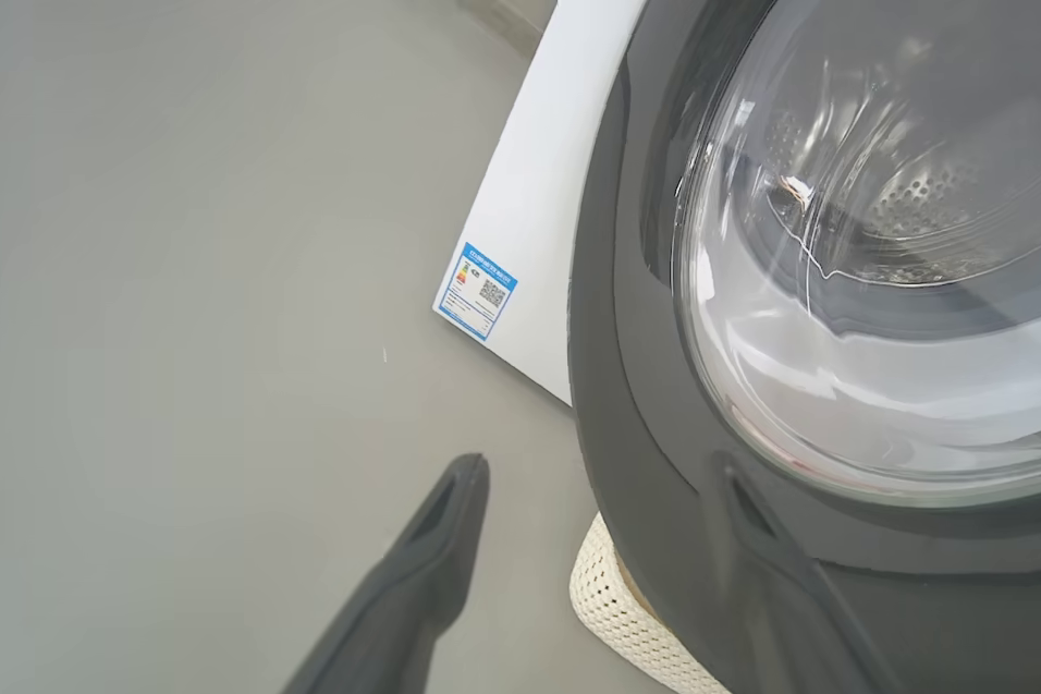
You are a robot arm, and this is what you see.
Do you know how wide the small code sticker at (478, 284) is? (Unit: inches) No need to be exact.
Around 3 in.
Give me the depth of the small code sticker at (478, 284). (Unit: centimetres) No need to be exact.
Around 63 cm.
